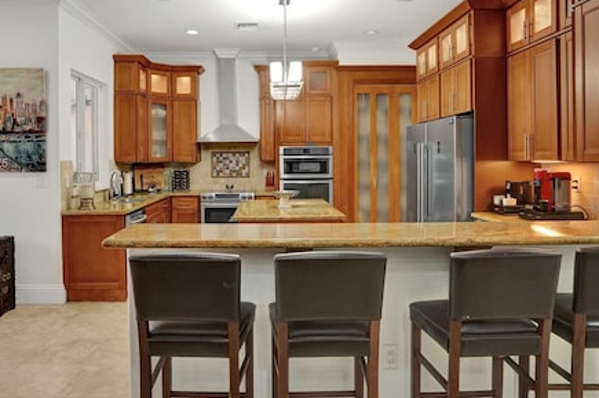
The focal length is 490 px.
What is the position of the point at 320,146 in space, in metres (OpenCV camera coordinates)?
(0.26, -0.69, 6.38)

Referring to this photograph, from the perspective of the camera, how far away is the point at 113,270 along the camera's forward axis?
4516 millimetres

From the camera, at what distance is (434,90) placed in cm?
500

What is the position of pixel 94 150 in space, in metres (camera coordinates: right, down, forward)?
(-2.38, -0.56, 5.49)

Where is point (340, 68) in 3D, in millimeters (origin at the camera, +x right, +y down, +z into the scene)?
(534, -1713, 6296)

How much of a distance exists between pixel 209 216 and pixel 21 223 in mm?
2407

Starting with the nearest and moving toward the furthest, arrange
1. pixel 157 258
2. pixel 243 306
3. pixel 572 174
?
pixel 157 258
pixel 243 306
pixel 572 174

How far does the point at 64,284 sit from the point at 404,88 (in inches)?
180

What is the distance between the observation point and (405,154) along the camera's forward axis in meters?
6.24

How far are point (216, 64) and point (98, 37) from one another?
71.7 inches

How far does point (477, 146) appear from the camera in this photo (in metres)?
4.16

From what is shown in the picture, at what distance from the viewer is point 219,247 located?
2051 mm

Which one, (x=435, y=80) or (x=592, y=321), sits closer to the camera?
(x=592, y=321)

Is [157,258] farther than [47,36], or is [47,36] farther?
[47,36]

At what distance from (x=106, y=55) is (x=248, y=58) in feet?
6.46

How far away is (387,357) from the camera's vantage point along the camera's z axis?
2361mm

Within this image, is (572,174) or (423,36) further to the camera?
(423,36)

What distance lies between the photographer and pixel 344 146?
635cm

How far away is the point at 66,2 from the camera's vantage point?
4.24 metres

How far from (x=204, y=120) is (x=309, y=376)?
4974 mm

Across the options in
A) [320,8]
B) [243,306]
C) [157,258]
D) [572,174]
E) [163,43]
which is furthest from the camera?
[163,43]

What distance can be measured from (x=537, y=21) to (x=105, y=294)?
4.31 m

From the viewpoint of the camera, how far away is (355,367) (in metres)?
2.15
